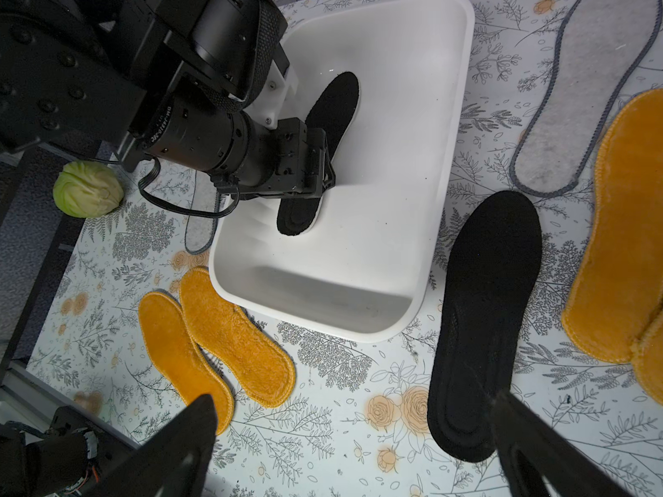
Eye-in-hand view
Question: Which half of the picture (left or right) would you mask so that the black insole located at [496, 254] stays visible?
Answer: left

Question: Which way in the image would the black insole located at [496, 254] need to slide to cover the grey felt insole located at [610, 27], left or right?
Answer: right

